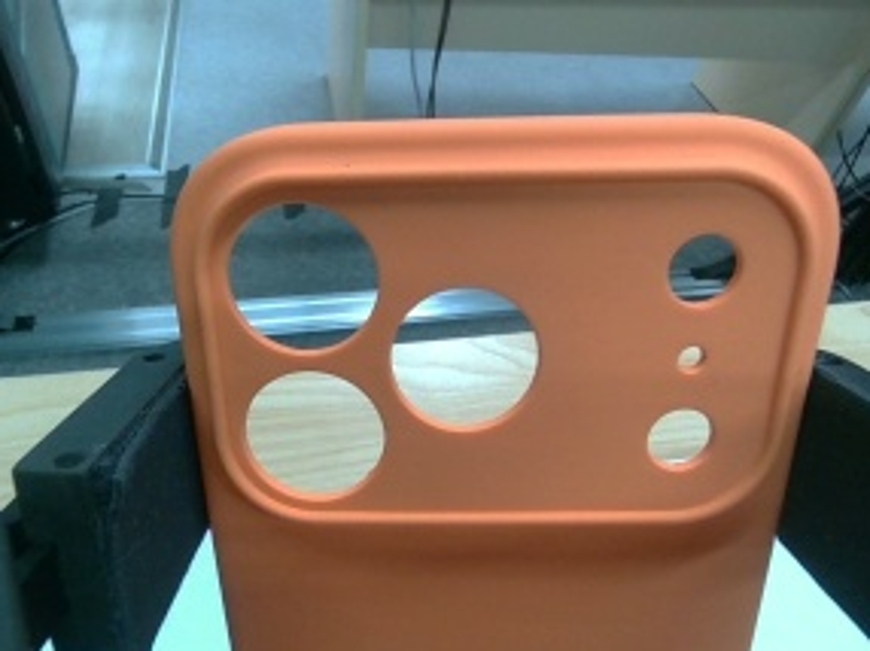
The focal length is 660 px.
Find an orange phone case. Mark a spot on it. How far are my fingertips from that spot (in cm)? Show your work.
Where the fingertips would meet: pixel (469, 376), depth ≈ 11.2 cm
Orange phone case: pixel (512, 588), depth ≈ 8.3 cm
Forward = object depth - fingertip depth = 8.3 - 11.2 = -2.9 cm
Right of the fingertips ≈ 0.3 cm
Down from the fingertips ≈ 2.6 cm
Straight-line distance = sqrt(forward^2 + right^2 + down^2) = sqrt((-2.9)^2 + 0.3^2 + 2.6^2) = 3.9 cm
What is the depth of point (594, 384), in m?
0.072
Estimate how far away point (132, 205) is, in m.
1.442
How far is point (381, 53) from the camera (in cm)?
175.6
